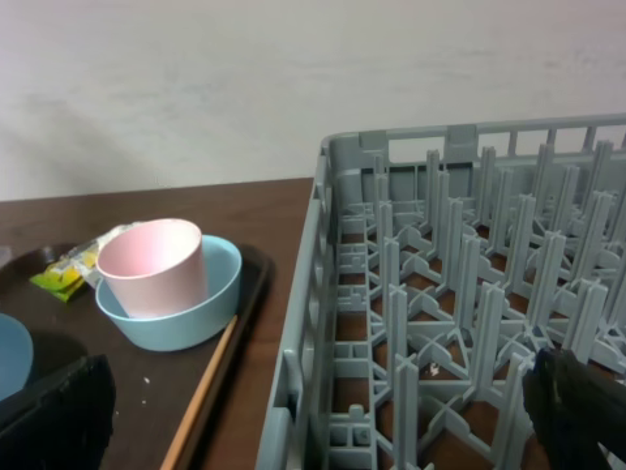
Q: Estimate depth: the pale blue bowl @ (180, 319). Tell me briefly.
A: Roughly 30.4 cm.
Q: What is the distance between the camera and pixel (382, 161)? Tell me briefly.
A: Somewhere near 46.8 cm.
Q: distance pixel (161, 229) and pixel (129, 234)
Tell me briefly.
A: ~2.3 cm
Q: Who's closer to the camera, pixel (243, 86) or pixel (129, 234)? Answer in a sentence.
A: The closer one is pixel (129, 234).
